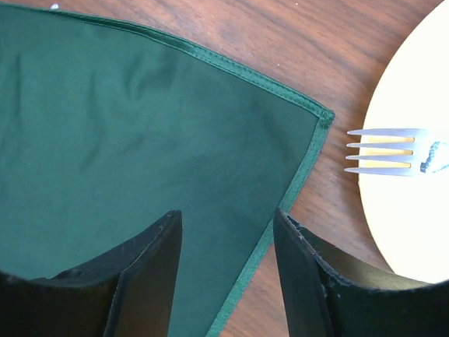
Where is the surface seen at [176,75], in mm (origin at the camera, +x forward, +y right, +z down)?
(202, -31, -61)

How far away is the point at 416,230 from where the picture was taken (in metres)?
0.17

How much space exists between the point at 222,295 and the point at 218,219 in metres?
0.06

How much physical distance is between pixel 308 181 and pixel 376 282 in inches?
5.29

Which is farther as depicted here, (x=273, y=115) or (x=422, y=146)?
(x=273, y=115)

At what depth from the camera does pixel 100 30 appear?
208mm

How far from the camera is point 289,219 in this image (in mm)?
125

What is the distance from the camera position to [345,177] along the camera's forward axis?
0.19m

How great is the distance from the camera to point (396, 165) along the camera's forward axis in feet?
0.55

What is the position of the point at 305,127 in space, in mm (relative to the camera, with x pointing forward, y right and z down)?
(191, 50, -25)

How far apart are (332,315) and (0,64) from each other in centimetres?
26.6

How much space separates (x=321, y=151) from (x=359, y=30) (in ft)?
0.24

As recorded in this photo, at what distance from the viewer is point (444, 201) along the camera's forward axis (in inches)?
6.85

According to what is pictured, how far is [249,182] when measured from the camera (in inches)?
7.92

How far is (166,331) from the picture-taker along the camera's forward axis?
113mm

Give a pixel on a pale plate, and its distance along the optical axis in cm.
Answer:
(418,222), 17.4 cm

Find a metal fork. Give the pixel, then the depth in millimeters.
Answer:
(420, 150), 164 millimeters

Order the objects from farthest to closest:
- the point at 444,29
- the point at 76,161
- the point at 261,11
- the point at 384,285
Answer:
1. the point at 76,161
2. the point at 261,11
3. the point at 444,29
4. the point at 384,285

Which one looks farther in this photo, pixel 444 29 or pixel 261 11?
pixel 261 11
